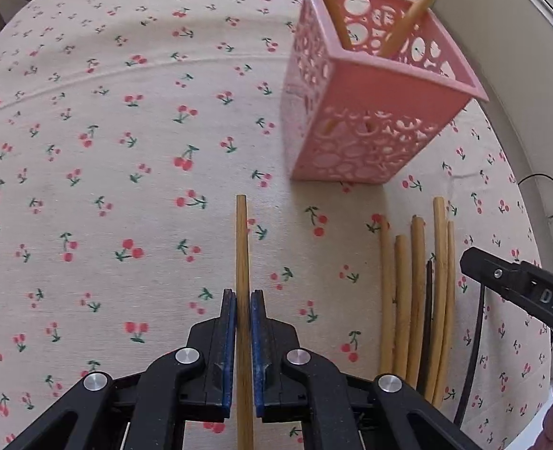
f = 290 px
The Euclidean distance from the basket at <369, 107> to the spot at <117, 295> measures 6 inches.
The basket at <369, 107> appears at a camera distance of 4 inches.
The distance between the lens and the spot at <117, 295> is 6 inches.
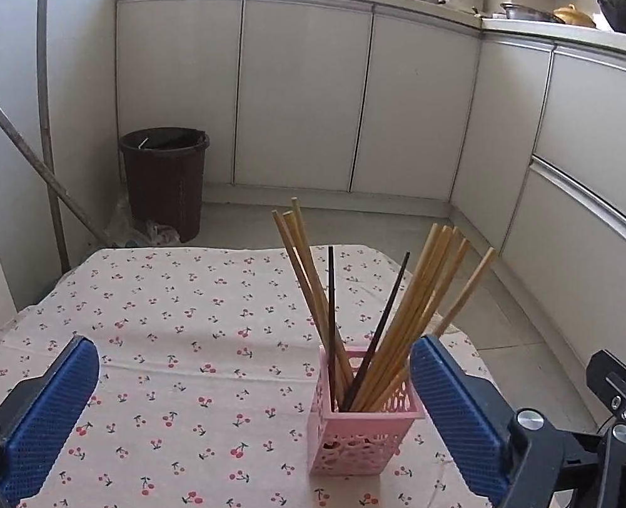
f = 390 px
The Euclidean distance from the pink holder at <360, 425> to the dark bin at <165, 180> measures 34 inches.
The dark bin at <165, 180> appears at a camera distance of 37 inches.
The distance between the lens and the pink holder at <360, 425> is 11 inches.
